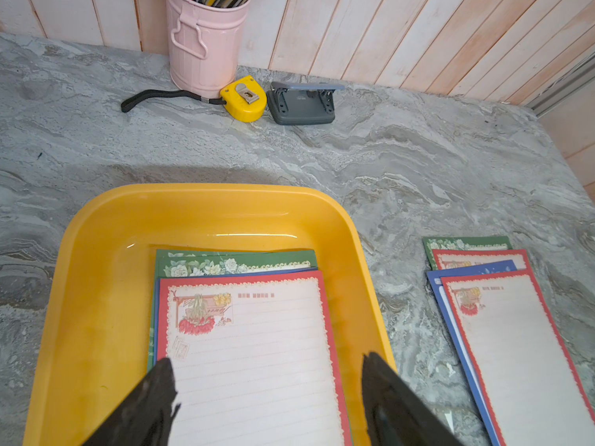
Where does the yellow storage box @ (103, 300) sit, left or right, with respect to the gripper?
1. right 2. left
2. left
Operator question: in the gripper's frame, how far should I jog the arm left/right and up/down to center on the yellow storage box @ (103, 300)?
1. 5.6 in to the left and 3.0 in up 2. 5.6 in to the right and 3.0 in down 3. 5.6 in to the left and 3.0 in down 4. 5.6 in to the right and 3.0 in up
3. 5.6 in to the left and 3.0 in down
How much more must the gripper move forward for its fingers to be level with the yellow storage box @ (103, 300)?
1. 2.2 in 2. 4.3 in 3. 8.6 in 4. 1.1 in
2. 4.3 in
